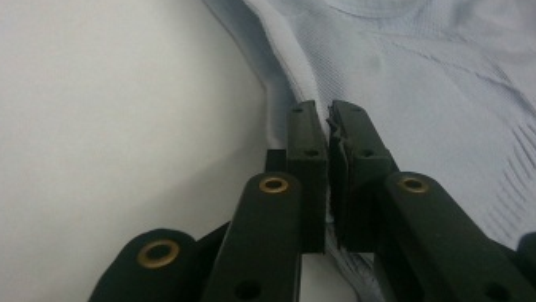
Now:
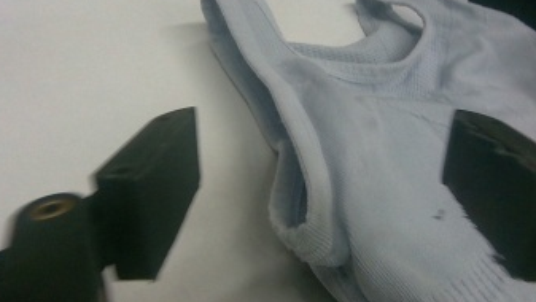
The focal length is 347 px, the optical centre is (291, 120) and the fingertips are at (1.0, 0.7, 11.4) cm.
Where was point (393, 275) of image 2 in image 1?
[411, 158]
